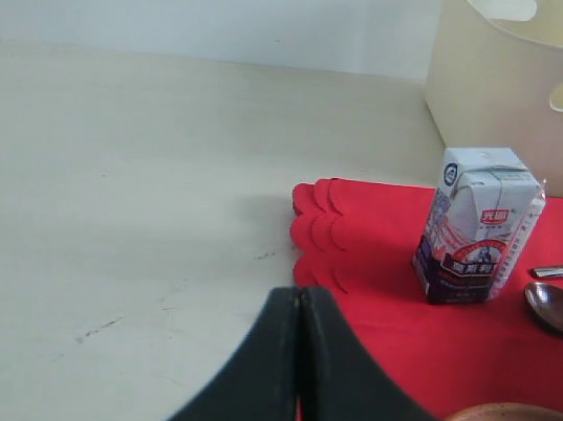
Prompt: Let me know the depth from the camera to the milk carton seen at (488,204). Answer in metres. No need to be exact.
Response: 0.30 metres

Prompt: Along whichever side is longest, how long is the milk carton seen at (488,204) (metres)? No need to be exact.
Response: 0.11 metres

